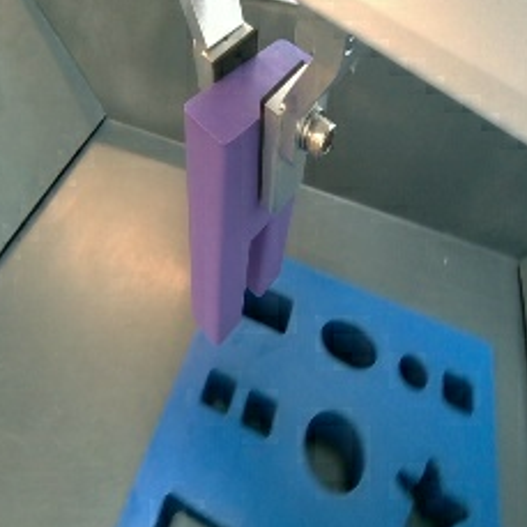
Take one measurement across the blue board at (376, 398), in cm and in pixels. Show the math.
Actual span: about 24.5 cm
Edges: (171, 398), (493, 398)
Span in pixels = 493 - 171 = 322 px
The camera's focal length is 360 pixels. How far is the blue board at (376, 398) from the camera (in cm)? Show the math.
Distance = focal length * actual span / span in pixels = 360 * 24.5 / 322 = 27.4 cm
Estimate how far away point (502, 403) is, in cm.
32.0
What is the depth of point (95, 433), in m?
0.306
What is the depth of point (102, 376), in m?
0.331
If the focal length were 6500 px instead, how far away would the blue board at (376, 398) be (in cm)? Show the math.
Distance = focal length * actual span / span in pixels = 6500 * 24.5 / 322 = 494.6 cm
